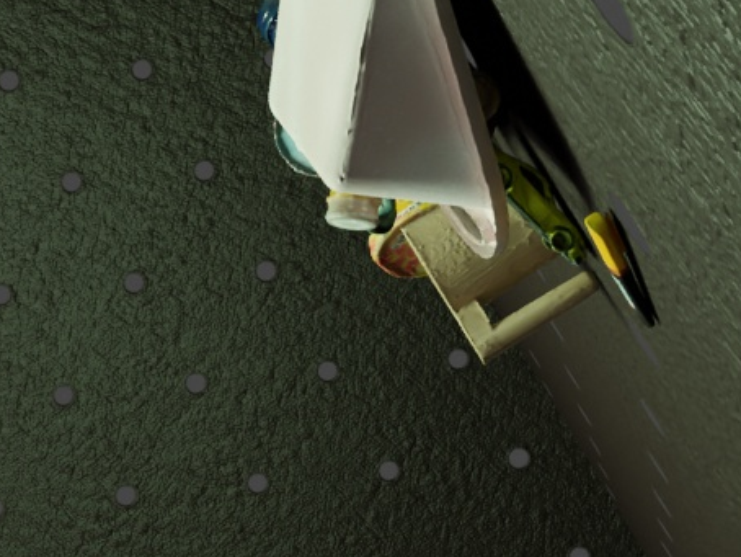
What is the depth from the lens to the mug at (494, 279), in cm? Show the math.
Edges: (429, 209), (515, 345)
Physical size across the line of sight ≈ 12.0 cm
Size in pixels = √((515 − 429)² + (345 − 209)²) = 161 px
Focal length ≈ 1500 px
Depth = focal length × physical size / size in pixels = 1500 × 12.0 / 161 = 111.8 cm
